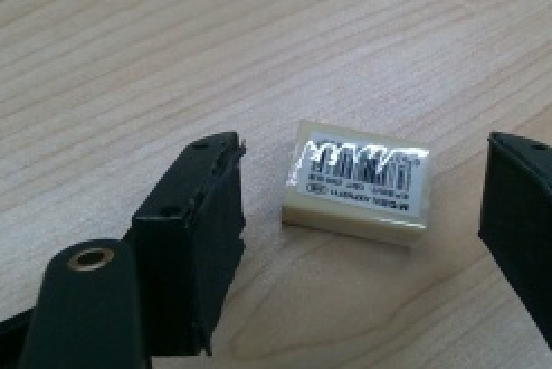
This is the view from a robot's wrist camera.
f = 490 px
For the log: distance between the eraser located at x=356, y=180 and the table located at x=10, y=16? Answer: 110 mm
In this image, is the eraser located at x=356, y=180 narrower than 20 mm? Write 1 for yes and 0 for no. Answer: 0
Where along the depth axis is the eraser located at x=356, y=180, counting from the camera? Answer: 110 mm
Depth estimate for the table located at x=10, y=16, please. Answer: 138 mm
